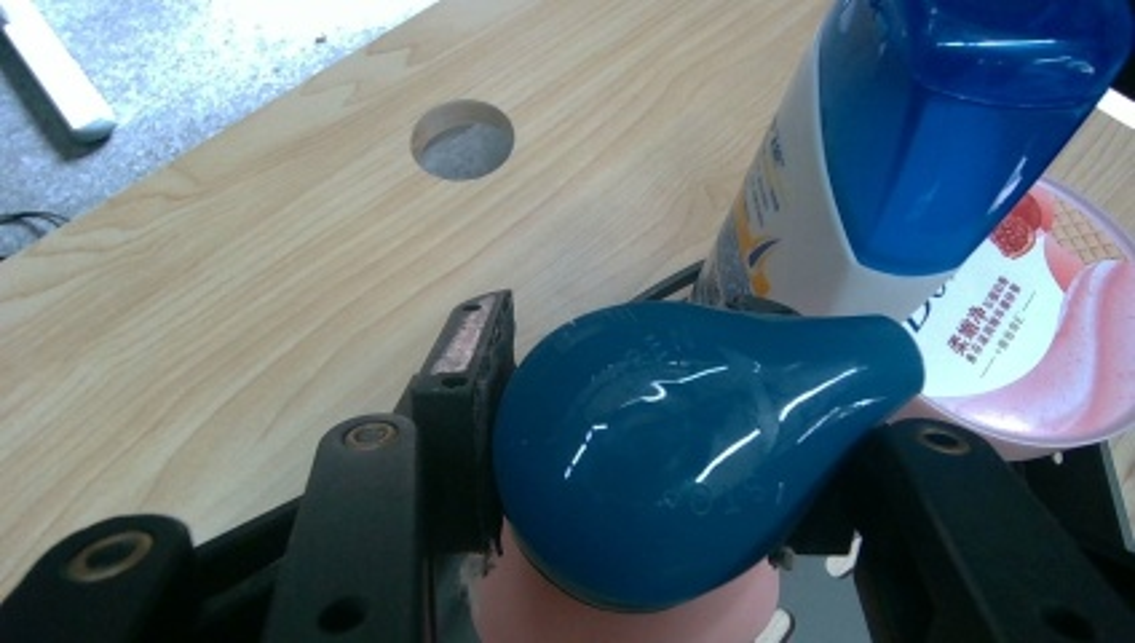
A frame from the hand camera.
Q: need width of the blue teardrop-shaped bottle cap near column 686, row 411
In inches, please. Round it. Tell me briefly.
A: Around 2 inches across.
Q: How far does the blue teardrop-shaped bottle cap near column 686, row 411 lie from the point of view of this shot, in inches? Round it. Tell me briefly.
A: About 3 inches.
